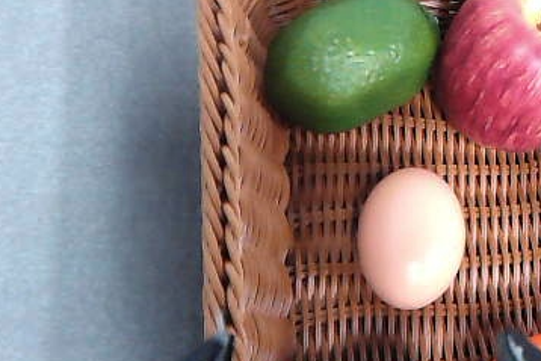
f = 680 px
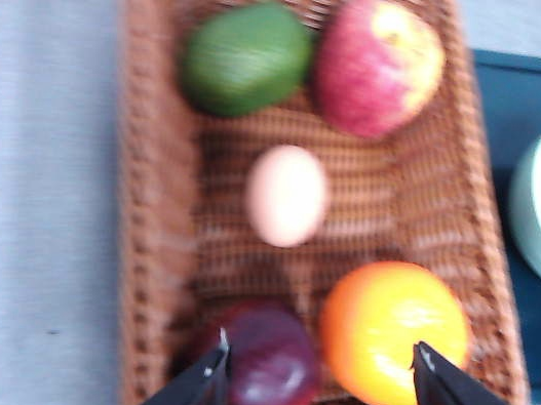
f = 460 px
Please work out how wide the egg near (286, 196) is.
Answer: 4.7 cm
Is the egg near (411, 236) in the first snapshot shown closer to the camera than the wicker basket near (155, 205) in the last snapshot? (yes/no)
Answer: no
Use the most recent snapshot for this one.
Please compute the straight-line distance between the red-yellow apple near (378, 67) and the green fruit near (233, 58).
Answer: 7.6 cm
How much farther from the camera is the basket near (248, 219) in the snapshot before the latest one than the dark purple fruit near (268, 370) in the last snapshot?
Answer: 4.4 cm
